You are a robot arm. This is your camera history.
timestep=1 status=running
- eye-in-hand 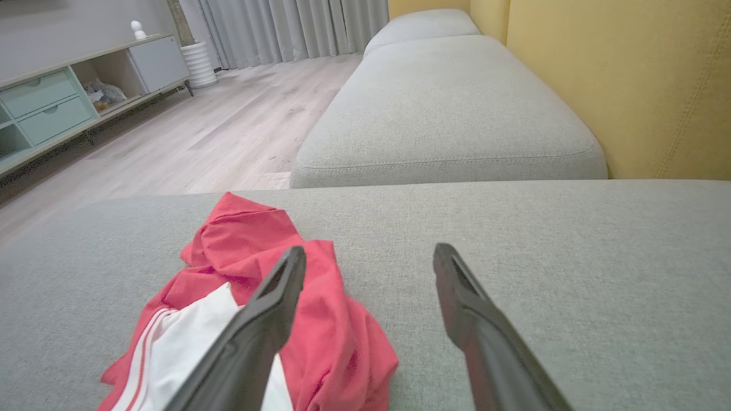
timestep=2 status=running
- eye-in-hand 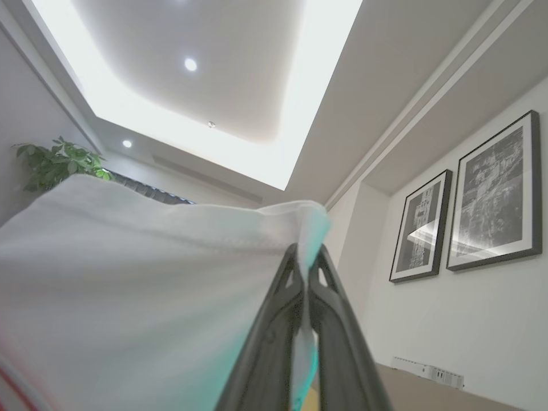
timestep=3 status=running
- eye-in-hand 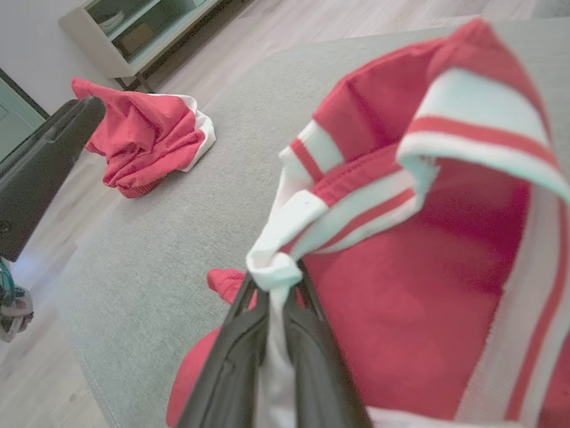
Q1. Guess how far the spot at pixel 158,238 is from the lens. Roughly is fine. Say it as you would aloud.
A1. thirty-two centimetres

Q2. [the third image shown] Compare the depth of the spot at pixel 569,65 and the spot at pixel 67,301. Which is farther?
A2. the spot at pixel 67,301

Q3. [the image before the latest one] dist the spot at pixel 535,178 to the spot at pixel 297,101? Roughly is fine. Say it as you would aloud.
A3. one hundred seventy-three centimetres

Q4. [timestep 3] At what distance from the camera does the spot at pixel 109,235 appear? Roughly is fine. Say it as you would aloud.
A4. thirty-nine centimetres

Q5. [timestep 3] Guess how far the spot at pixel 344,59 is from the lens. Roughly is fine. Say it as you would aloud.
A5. thirty-nine centimetres

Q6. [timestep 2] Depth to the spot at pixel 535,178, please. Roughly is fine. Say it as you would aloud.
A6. one hundred centimetres

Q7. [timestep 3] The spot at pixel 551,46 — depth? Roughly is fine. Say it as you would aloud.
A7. twenty-six centimetres

